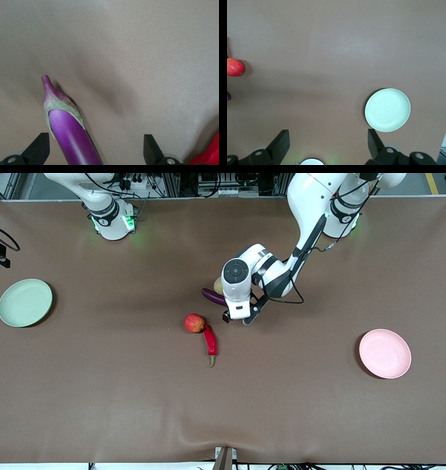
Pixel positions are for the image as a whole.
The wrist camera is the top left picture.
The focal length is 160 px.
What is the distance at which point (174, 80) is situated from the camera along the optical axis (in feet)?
0.627

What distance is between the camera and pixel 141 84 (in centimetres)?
19.5

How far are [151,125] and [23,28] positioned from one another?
20.1cm

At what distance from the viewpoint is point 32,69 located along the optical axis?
0.674 feet

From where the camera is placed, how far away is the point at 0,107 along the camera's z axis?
219mm

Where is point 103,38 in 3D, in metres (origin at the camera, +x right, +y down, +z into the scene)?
(-0.007, -0.053, 0.190)

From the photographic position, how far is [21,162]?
103 mm

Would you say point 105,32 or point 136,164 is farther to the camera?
point 136,164

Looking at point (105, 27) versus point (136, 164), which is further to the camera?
point (136, 164)

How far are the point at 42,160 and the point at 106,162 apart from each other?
10.7cm

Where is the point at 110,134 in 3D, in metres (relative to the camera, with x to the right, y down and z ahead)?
(0.002, 0.069, 0.211)

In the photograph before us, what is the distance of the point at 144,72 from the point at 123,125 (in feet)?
0.238

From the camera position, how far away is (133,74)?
0.637ft

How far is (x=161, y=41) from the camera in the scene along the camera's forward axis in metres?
0.185

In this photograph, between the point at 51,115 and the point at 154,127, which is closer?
the point at 51,115

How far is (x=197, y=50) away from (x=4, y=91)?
0.818 feet

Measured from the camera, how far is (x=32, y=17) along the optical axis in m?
0.194

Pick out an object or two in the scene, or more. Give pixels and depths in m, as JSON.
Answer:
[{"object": "purple eggplant", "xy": [73, 143], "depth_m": 0.175}]
